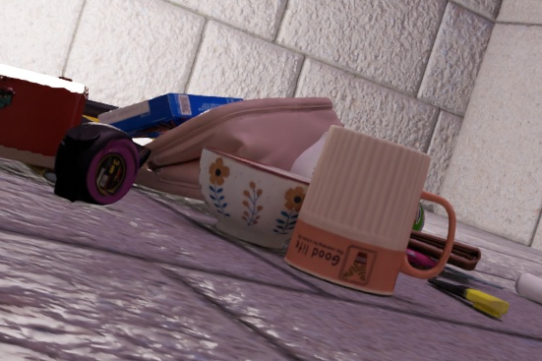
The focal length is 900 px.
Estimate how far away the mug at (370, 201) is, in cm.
65.9
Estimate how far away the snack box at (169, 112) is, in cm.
92.8
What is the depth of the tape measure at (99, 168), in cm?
63.4
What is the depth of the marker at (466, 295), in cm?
77.5
